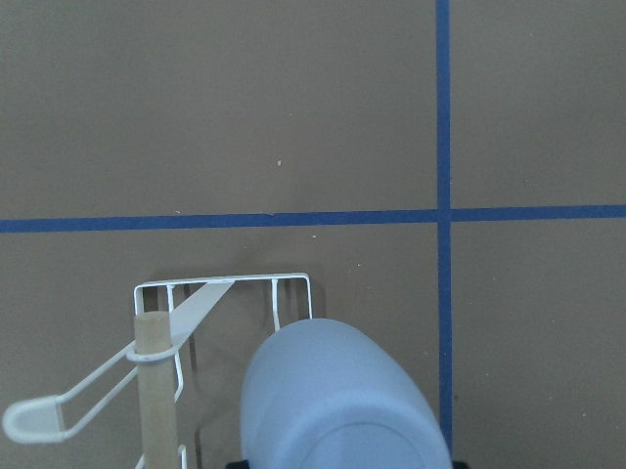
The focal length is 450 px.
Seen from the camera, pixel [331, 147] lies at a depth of 34.7 centimetres.
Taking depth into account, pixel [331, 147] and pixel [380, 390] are 23.0 centimetres apart.
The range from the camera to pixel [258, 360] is 19.1 centimetres.
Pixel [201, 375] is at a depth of 35.6 centimetres.
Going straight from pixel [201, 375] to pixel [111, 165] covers 17.7 centimetres.
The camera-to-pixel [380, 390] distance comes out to 15.1 centimetres.
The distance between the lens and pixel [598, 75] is 34.5 centimetres.
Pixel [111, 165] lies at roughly 34.6 centimetres from the camera.
